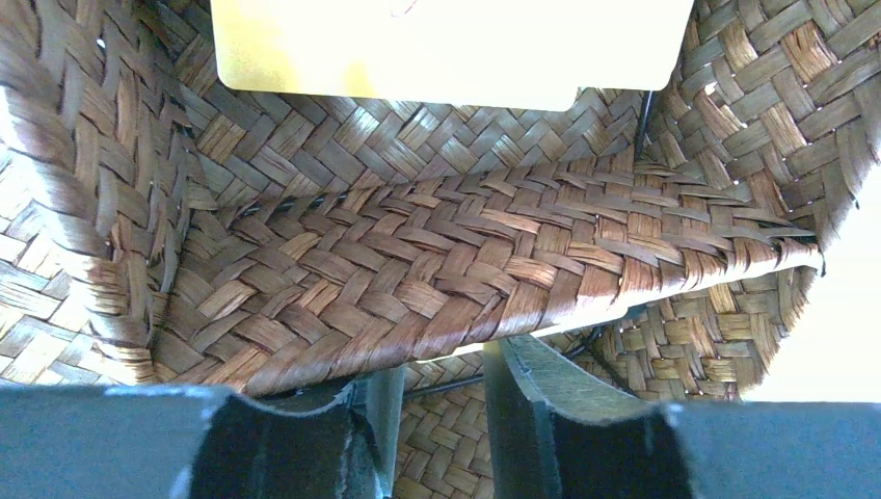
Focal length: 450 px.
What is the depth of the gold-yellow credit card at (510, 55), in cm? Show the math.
Physical size ~ 11.7 cm
Edge pixels: (216, 55), (677, 55)
Size in the image = 677 - 216 = 461 px
Distance from the camera = focal length * physical size / size in the image = 450 * 11.7 / 461 = 11.4 cm
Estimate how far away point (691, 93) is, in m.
0.142
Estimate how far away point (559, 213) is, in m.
0.134
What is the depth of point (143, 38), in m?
0.105
